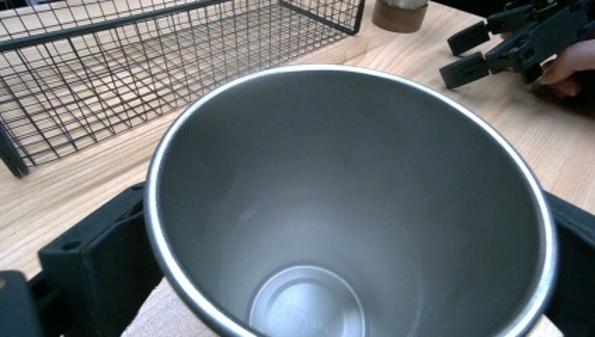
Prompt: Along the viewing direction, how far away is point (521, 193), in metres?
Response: 0.064 m.

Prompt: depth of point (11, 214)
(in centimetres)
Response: 17.9 cm.

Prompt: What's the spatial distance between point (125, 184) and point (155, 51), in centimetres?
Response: 19.0 cm.

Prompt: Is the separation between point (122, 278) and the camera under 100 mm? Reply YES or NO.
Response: YES.

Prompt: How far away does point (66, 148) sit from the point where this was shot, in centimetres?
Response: 21.9 cm.

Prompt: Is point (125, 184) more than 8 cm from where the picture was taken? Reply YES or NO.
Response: YES.

